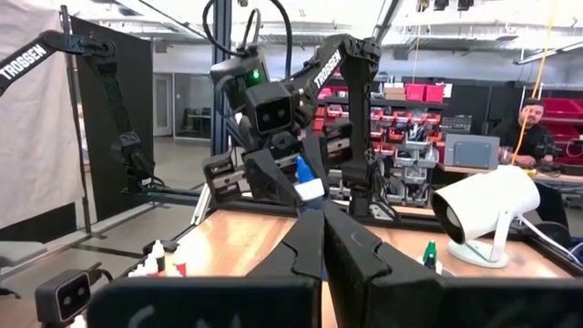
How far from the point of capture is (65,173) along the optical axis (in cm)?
208.9

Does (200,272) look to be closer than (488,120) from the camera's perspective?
Yes

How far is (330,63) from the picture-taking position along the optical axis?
51.5 cm

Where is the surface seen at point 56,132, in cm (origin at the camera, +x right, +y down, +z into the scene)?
(-160.6, -22.3, 198.5)

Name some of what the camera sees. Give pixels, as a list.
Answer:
- person (534,128)

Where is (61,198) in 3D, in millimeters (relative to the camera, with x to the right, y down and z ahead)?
(-1662, 235, 2095)

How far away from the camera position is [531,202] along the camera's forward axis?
518 mm

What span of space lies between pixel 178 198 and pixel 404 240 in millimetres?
579

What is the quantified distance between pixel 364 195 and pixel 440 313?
0.701 meters

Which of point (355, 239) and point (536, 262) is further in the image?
point (536, 262)

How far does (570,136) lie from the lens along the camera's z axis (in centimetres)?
332.5

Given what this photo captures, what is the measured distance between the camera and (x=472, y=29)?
152.01 inches

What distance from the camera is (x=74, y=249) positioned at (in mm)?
2186

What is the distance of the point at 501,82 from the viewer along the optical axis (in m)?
4.110

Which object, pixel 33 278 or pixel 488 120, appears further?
pixel 488 120

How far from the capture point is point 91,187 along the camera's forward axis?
2.349 meters

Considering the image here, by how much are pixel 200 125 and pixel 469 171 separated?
3.632 meters

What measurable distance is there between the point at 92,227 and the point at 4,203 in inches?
30.79
